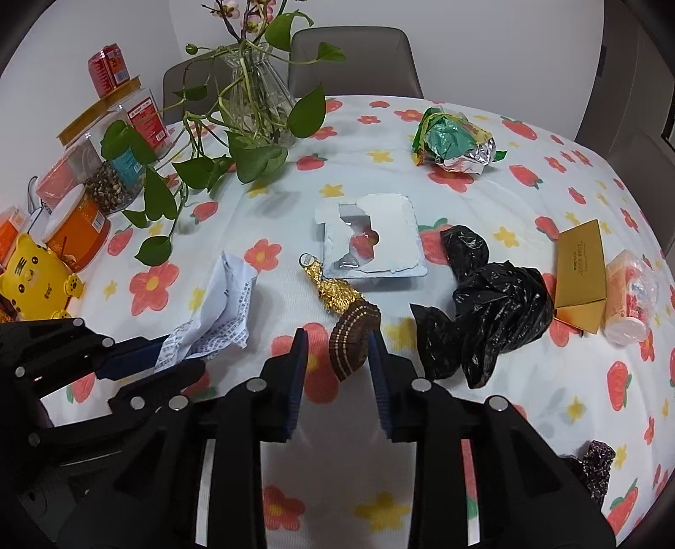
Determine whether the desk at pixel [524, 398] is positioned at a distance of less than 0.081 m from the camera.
No
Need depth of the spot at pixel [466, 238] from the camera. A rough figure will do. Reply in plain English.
It's roughly 0.19 m from the lens.
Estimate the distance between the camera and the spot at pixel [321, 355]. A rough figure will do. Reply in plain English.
0.16 m.
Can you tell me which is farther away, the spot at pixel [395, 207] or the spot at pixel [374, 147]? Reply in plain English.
The spot at pixel [374, 147] lies farther out.
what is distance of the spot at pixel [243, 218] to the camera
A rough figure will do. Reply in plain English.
The camera is 0.24 m from the spot at pixel [243, 218].
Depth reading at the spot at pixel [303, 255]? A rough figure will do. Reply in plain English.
Roughly 0.21 m.
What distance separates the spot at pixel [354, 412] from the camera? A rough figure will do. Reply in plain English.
The depth is 0.14 m.
